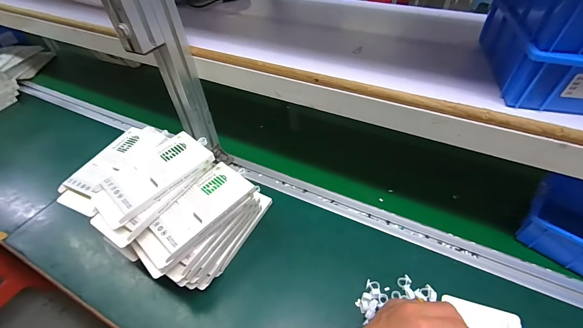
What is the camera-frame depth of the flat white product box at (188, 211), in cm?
38.5
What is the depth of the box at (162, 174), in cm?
39.6
